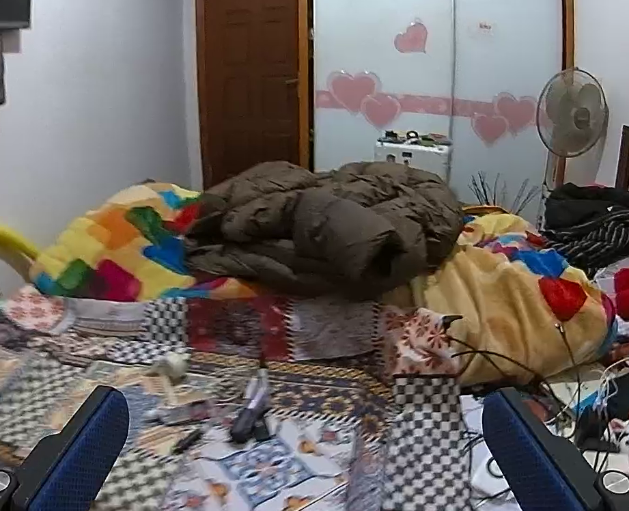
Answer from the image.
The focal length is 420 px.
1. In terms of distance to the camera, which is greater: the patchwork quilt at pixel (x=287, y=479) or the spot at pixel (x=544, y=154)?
The spot at pixel (x=544, y=154).
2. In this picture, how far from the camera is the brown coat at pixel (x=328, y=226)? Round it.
66 centimeters.
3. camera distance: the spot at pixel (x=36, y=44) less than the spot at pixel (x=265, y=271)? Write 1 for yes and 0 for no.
0
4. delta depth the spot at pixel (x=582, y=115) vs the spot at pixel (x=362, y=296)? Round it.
83 centimeters.
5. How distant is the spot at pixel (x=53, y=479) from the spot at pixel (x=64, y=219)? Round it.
202 centimeters.
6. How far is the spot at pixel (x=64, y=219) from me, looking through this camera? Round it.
174 centimeters.
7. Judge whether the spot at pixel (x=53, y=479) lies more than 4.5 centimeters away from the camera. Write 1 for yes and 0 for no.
1
